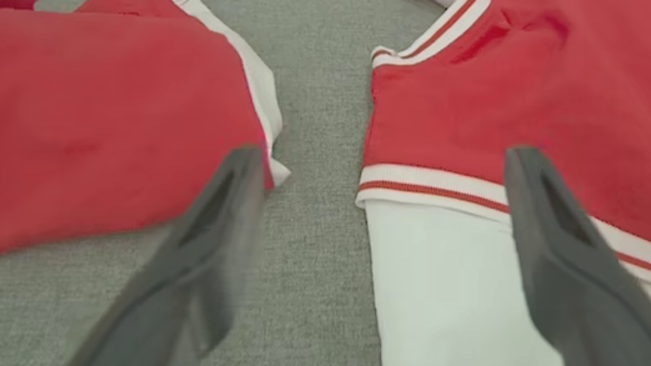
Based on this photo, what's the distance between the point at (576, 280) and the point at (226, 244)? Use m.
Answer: The Euclidean distance from the point at (576, 280) to the point at (226, 244) measures 0.05 metres.
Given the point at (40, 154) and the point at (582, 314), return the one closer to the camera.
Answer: In this photo, of the point at (40, 154) and the point at (582, 314), the one closer to the camera is the point at (582, 314).
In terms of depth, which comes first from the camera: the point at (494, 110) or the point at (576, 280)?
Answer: Comparing the point at (494, 110) with the point at (576, 280), the nearer to the camera is the point at (576, 280).
